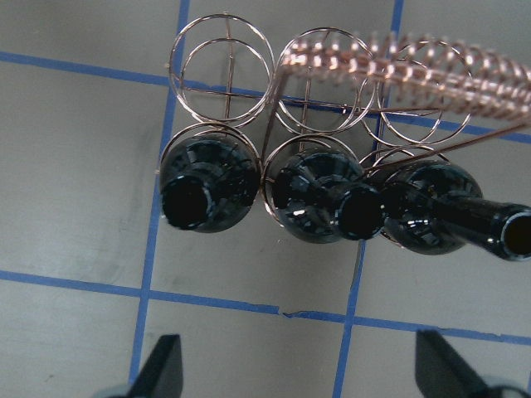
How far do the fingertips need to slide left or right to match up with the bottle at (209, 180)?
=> Left: 0.040 m
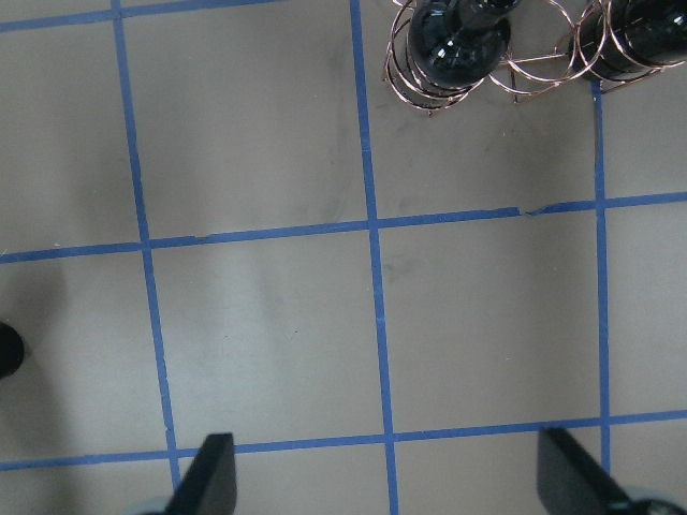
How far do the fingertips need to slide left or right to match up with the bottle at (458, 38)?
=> Right: 0.062 m
